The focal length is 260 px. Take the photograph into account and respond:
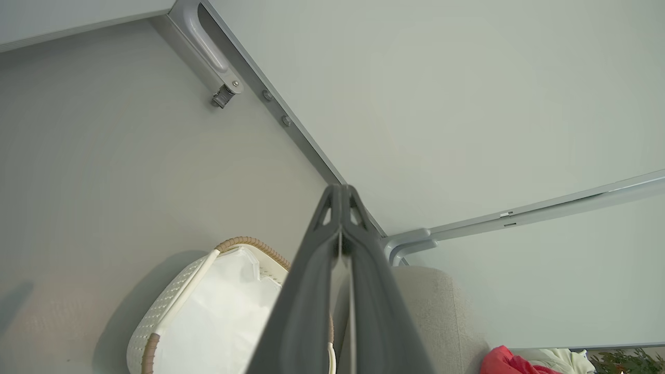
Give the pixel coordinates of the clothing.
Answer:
(501, 361)

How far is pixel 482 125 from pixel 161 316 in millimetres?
717

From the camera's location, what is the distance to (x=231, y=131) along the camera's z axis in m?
0.624

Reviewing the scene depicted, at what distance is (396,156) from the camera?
0.731 meters

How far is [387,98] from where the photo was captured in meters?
0.633

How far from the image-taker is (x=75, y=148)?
370mm

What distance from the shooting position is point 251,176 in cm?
62.9

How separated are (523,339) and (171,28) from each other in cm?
184.9

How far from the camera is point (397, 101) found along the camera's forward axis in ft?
2.069

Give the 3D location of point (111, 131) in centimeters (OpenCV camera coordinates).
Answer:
(-37.7, -8.0, 41.8)

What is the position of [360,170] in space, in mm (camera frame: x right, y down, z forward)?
(87, -26, 793)

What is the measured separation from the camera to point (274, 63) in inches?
25.38

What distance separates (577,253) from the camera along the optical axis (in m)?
0.792

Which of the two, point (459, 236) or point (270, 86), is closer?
point (270, 86)

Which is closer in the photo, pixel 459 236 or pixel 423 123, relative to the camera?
pixel 423 123

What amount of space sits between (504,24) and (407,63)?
193 mm

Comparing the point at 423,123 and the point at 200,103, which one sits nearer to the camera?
the point at 200,103

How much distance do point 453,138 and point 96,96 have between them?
2.483ft
